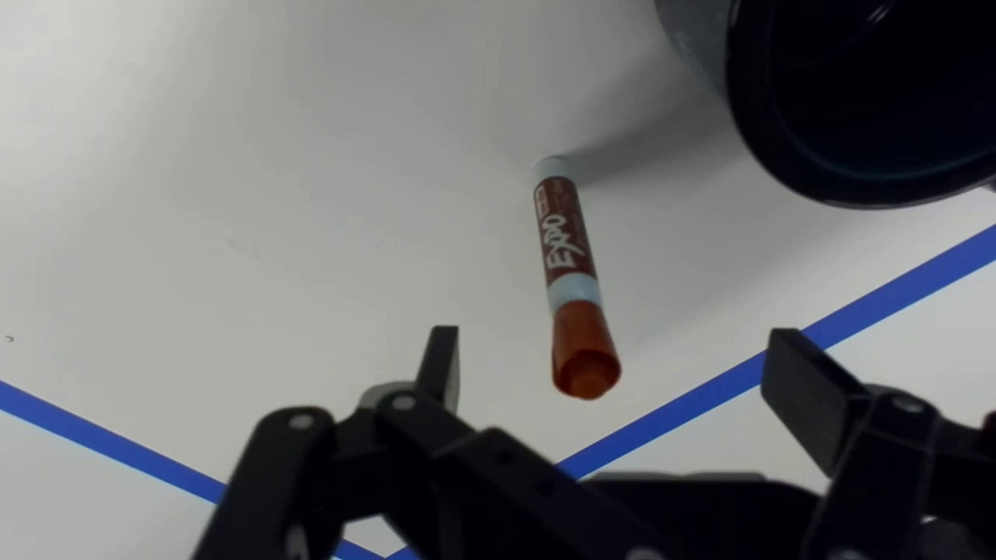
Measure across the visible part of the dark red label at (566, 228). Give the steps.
True size ~ 1.6 cm
Edges: (539, 233), (584, 225)
Apparent size = sqrt((584 - 539)**2 + (233 - 225)**2) = 46 px
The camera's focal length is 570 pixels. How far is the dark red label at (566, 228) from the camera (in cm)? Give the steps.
Distance from the camera = focal length * true size / apparent size = 570 * 1.6 / 46 = 19.8 cm
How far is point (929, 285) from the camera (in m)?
0.290
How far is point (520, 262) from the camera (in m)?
0.272
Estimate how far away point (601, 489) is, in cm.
9.4
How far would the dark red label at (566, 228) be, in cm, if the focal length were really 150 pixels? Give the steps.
Distance from the camera = focal length * true size / apparent size = 150 * 1.6 / 46 = 5.2 cm
